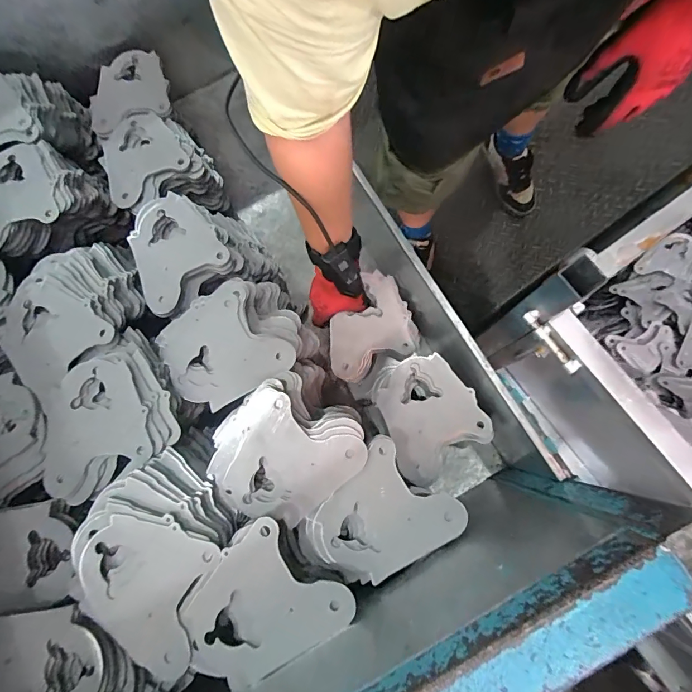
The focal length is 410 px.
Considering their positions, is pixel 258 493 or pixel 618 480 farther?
pixel 618 480

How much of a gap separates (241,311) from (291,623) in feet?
1.177

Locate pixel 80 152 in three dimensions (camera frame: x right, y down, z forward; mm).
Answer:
(-457, -334, 704)

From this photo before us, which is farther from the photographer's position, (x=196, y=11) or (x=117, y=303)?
(x=196, y=11)

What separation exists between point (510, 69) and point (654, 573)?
0.599 m

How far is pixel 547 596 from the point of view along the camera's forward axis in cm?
27.8

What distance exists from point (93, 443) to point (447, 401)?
0.446 metres

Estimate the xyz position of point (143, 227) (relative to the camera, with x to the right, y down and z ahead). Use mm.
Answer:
(-300, -175, 606)

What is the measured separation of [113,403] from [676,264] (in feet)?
4.525

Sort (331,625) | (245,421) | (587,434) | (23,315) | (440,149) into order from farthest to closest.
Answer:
(587,434)
(440,149)
(23,315)
(245,421)
(331,625)

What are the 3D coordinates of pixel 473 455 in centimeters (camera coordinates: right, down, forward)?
(20.5, 17.7, 66.7)

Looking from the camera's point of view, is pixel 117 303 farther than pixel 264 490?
Yes

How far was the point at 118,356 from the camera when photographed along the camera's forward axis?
51.3 centimetres

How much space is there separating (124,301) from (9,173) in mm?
302

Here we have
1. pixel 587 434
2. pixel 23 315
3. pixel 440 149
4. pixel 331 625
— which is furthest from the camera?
pixel 587 434

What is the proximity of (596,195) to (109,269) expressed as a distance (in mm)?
1283

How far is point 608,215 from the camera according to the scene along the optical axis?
1.189 metres

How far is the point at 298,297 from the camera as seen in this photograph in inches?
28.89

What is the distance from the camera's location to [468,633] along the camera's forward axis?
0.287m

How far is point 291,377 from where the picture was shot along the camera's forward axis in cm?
51.7

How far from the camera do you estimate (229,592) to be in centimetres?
42.9

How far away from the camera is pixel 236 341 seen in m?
0.533

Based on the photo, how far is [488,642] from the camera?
268mm
